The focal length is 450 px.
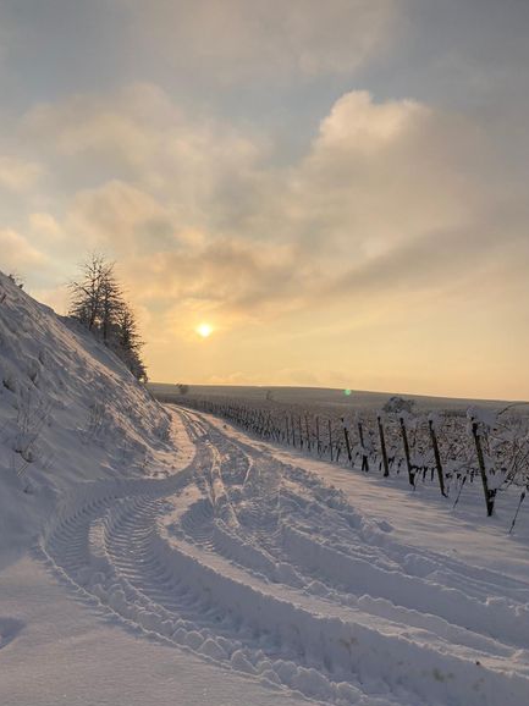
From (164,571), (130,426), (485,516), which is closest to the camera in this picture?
(164,571)

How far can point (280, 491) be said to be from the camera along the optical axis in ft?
31.5

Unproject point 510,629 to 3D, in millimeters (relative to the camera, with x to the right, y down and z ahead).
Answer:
(2148, 2425, 3855)

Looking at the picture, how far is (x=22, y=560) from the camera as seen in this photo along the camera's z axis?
4.99 metres

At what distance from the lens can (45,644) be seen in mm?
3310

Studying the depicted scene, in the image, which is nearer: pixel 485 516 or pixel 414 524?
pixel 414 524

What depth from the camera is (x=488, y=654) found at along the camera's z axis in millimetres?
3329

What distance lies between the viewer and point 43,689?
2719mm

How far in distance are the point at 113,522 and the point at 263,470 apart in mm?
6291

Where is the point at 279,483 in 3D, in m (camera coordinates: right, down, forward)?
(0.35, 3.15, 10.76)

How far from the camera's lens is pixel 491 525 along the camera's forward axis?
7.94 m

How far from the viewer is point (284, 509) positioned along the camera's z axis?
7998 mm

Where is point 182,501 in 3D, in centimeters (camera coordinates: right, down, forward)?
(-162, 295, 884)

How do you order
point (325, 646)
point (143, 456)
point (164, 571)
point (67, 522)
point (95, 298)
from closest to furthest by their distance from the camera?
point (325, 646), point (164, 571), point (67, 522), point (143, 456), point (95, 298)

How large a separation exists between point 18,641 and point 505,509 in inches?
380

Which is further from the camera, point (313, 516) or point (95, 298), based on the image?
point (95, 298)

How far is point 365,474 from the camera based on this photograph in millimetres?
14371

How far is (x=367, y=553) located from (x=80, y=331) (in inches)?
1119

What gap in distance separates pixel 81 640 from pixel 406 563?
3.66 metres

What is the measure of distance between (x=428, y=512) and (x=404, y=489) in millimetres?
3224

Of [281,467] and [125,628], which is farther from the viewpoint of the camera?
[281,467]

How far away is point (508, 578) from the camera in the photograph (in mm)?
4915

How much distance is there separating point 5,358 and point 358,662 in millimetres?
10232
